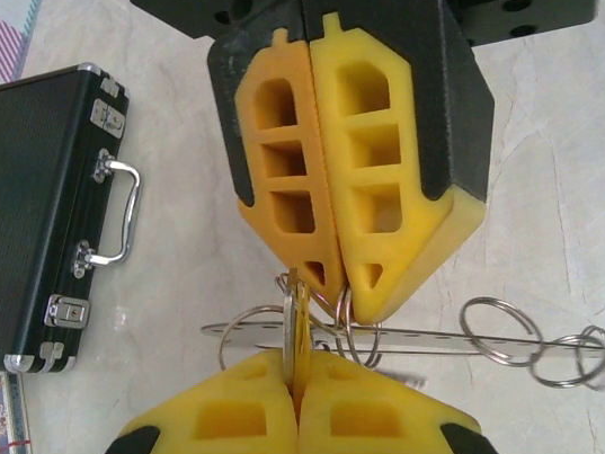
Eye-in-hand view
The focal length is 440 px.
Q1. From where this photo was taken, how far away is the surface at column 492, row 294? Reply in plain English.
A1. Estimated at 298 mm.

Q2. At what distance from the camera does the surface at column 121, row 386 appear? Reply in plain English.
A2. 387 mm or so.

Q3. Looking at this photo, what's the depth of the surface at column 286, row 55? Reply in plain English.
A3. 88 mm or so.

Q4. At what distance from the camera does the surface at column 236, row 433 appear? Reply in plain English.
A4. It's about 74 mm away.

